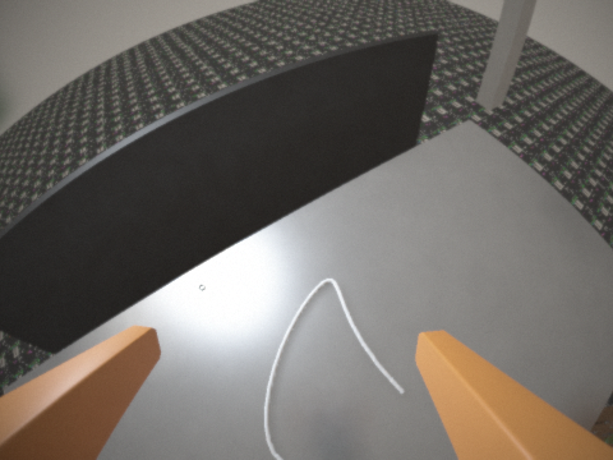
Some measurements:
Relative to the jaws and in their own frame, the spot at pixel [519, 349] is 29.1 centimetres right, 16.7 centimetres down and 21.5 centimetres forward.
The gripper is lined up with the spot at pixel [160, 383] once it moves 20.1 centimetres left and 20.7 centimetres down.
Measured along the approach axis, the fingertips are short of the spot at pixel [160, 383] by 21.6 centimetres.
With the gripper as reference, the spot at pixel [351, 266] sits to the right.
